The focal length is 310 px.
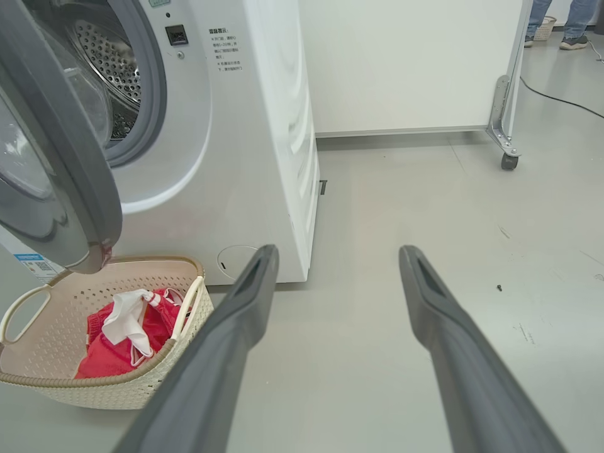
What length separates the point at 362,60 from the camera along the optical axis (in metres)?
0.887

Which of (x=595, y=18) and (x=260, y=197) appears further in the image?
(x=595, y=18)

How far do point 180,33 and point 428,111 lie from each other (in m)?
0.819

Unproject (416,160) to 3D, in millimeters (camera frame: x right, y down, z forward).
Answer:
(370, -216, 991)

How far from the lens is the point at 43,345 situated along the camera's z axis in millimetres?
507

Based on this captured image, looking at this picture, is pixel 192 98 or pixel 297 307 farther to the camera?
pixel 297 307

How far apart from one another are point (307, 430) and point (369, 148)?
35.04 inches

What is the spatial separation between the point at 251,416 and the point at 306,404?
81mm

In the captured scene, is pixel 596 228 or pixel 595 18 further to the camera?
pixel 595 18

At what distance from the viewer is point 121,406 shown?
0.449 meters

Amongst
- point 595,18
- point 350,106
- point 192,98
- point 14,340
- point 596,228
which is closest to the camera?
point 192,98

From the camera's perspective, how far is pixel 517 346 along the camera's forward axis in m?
0.480

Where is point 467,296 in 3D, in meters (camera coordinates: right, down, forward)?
(0.314, 0.132, 0.570)

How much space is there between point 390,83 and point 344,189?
0.354 meters

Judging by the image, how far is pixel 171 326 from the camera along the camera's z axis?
0.481 metres

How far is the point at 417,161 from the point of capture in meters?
0.983

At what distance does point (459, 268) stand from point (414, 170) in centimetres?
41.4

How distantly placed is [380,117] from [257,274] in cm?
102.1

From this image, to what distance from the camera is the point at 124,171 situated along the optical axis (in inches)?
19.58

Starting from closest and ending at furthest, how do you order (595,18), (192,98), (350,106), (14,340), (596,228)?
(192,98)
(14,340)
(596,228)
(350,106)
(595,18)

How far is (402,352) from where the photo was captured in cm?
50.6

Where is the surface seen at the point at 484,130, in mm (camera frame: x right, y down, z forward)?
(657, -348, 1076)

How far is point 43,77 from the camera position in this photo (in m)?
0.213
